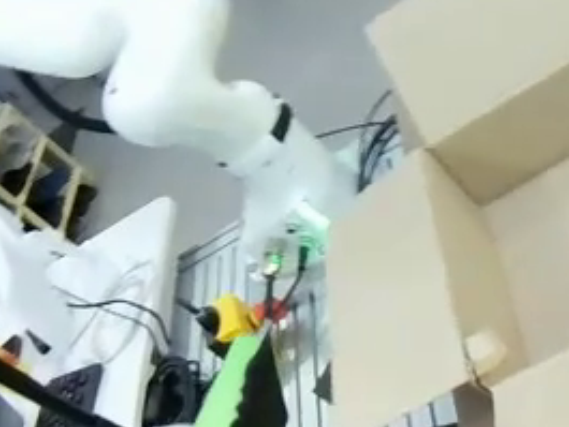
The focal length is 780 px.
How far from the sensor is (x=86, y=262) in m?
1.379

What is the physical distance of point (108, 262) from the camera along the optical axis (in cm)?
132.9

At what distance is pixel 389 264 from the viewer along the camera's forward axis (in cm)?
60.0

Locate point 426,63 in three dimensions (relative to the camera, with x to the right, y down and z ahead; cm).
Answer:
(12.3, -13.2, 65.5)

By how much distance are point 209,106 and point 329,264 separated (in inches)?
11.44

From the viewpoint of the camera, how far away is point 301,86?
2.955 metres

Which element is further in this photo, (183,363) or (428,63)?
(183,363)

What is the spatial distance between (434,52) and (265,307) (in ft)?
1.541

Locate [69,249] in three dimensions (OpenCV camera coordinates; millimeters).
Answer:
(-385, 69, 1337)

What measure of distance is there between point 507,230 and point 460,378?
227mm

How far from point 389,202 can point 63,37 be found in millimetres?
419

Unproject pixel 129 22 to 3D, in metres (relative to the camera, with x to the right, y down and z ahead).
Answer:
(-0.181, -0.211, 0.845)

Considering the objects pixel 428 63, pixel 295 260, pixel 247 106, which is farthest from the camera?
pixel 295 260

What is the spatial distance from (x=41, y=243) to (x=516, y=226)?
2.889 ft

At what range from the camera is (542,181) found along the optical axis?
0.673m

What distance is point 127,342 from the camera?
1.146m

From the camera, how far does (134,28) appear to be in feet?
2.767

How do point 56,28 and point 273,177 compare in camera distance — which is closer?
point 56,28

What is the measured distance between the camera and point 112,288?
50.04 inches

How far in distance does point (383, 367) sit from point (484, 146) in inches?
9.03

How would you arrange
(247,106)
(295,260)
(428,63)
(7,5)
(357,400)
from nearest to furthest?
(357,400)
(428,63)
(7,5)
(247,106)
(295,260)

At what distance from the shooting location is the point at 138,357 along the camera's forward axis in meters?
1.110

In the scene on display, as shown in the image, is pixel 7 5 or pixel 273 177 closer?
pixel 7 5
